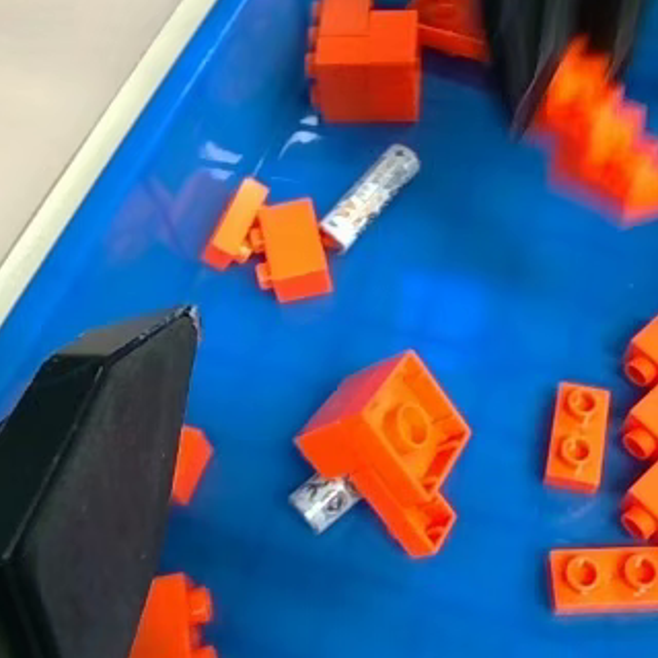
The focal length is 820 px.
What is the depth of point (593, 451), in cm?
21.9
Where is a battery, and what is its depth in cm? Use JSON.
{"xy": [395, 167], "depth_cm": 27.5}
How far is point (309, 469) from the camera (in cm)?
23.0
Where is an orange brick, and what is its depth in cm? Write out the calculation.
Pixel: (593, 580)
Endpoints: (609, 547), (611, 611)
Apparent span = sqrt((611 - 609)^2 + (611 - 547)^2) = 64 px
Actual span ≈ 1.5 cm
Depth = focal length * actual span / apparent span = 820 * 1.5 / 64 = 19.2 cm
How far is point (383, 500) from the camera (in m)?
0.21
